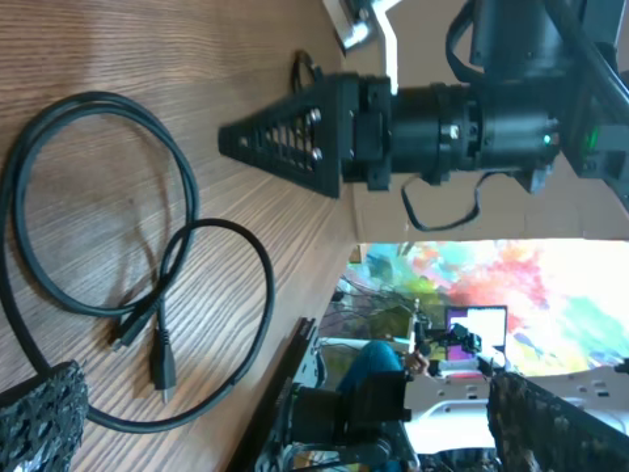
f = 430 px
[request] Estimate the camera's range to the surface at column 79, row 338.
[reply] From the viewpoint of this photo, the surface at column 79, row 338 is 24 cm away.
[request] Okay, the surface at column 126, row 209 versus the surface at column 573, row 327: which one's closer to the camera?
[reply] The surface at column 126, row 209 and the surface at column 573, row 327 differ in depth, and the closer of them is the surface at column 126, row 209.
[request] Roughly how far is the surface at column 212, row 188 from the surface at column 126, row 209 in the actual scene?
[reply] Measured in 3D, the distance from the surface at column 212, row 188 to the surface at column 126, row 209 is 11 cm.
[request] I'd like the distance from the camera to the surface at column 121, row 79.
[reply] The estimated depth of the surface at column 121, row 79 from the camera is 27 cm.
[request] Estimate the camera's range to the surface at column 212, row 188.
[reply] The depth of the surface at column 212, row 188 is 38 cm.
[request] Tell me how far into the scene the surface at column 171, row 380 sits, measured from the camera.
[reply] The distance between the lens and the surface at column 171, row 380 is 31 cm.
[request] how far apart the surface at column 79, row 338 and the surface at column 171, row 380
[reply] As the crow flies, the surface at column 79, row 338 to the surface at column 171, row 380 is 9 cm.
